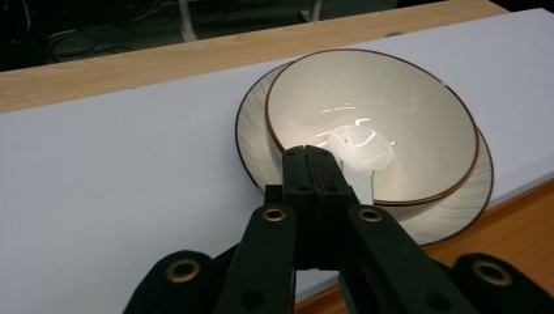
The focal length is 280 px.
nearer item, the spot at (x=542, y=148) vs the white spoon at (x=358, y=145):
The white spoon at (x=358, y=145)
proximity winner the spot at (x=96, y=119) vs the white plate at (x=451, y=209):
The white plate at (x=451, y=209)
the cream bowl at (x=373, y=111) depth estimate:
20 centimeters
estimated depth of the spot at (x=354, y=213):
7 centimeters
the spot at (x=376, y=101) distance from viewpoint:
20 centimeters
